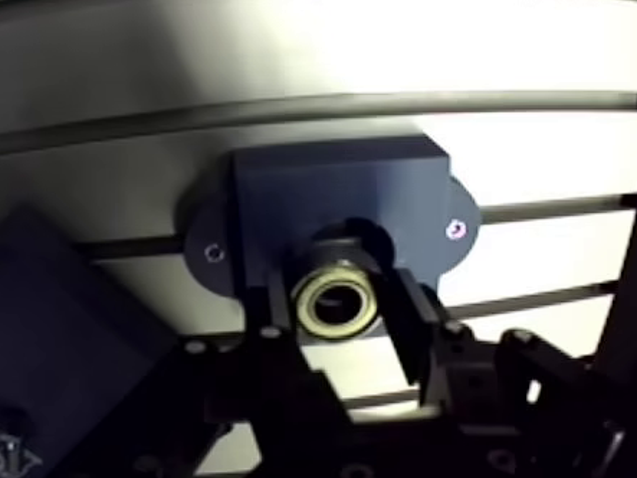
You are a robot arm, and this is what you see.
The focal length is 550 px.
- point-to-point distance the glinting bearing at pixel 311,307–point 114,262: 8.8 centimetres
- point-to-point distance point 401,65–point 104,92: 10.7 centimetres
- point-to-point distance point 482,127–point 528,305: 10.2 centimetres
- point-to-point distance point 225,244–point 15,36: 10.9 centimetres
